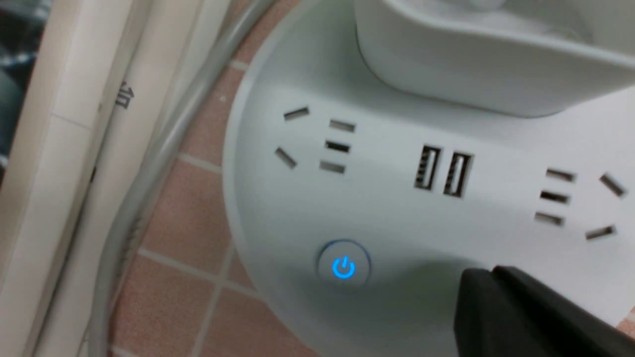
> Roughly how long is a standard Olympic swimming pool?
50 metres
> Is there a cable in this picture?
Yes, a grey cable curves down the left side.
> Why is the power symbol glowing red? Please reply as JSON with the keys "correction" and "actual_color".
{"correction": "The power symbol is not red.", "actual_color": "blue"}
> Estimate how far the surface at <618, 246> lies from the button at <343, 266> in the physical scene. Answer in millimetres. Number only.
76
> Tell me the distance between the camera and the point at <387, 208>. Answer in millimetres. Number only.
129
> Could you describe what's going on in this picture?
A rounded white power strip with socket slots, two USB ports and a lit power button sits on a reddish-brown tiled surface. A grey cable curves down its left side next to some long pale pieces, and a raised white part rises at the top. A dark, blurry shape pokes in from the bottom right.
